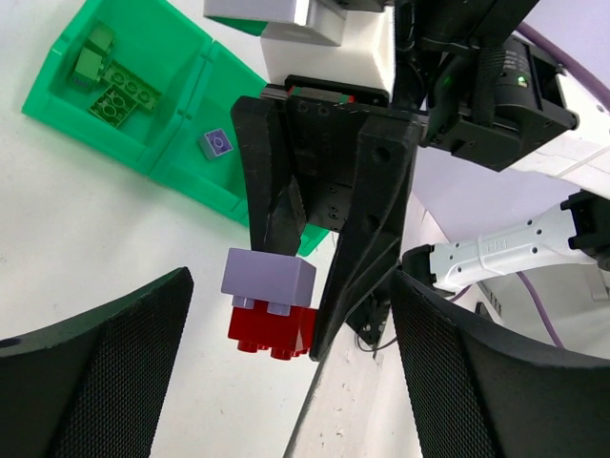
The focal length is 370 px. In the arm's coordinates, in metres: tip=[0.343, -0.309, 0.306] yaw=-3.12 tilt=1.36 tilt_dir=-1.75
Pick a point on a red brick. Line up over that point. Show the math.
Red brick: pixel (274, 330)
Where the gripper would land: (279, 278)
Error right in the image: about 0.009 m
Error up in the image: about -0.019 m
Image right, in the arm's axes = (cos(yaw), sin(yaw)) = (cos(-3.12), sin(-3.12)) = (-1.000, -0.022)
Image up, in the arm's axes = (-sin(yaw), cos(yaw)) = (0.022, -1.000)
Move = error right * image right + error up * image up = 0.009 * (-1.000, -0.022) + (-0.019) * (0.022, -1.000) = (-0.009, 0.019) m
New position = tip + move = (0.343, -0.309) + (-0.009, 0.019) = (0.334, -0.290) m
Length of the move = sqrt((-0.009)^2 + 0.019^2) = 0.021 m
Already lined up (within 0.02 m)? 0.021 >= 0.02, so no
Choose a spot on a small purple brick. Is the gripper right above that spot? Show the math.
Small purple brick: pixel (217, 143)
Where the gripper would land: (279, 278)
Error right in the image: about 0.092 m (measured parallel to the ground, though from here the point appears left of the landing spot)
Error up in the image: about 0.249 m
Image right, in the arm's axes = (cos(yaw), sin(yaw)) = (cos(-3.12), sin(-3.12)) = (-1.000, -0.022)
Image up, in the arm's axes = (-sin(yaw), cos(yaw)) = (0.022, -1.000)
Move = error right * image right + error up * image up = 0.092 * (-1.000, -0.022) + 0.249 * (0.022, -1.000) = (-0.087, -0.251) m
New position = tip + move = (0.343, -0.309) + (-0.087, -0.251) = (0.256, -0.560) m
Length of the move = sqrt((-0.087)^2 + (-0.251)^2) = 0.266 m
Lined up (within 0.02 m)? 0.266 >= 0.02, so no
